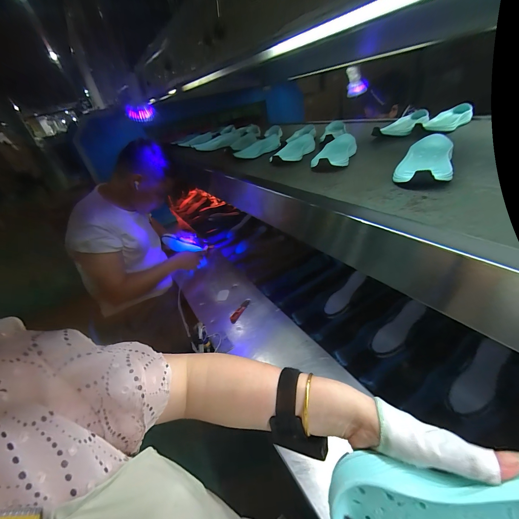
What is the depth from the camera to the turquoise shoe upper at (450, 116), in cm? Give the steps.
Opposite edges: (424, 129), (473, 108)
Real span parallel to the image plane ≈ 16.2 cm
Apparent span = √((473 - 424)² + (129 - 108)²) = 53 px
Focal length ≈ 250 px
Depth = focal length × real span / apparent span = 250 × 16.2 / 53 = 76.4 cm
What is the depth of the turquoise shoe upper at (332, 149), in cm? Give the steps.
Opposite edges: (345, 133), (312, 168)
Real span parallel to the image plane ≈ 12.8 cm
Apparent span = √((345 - 312)² + (168 - 133)²) = 48 px
Depth = focal length × real span / apparent span = 250 × 12.8 / 48 = 66.7 cm
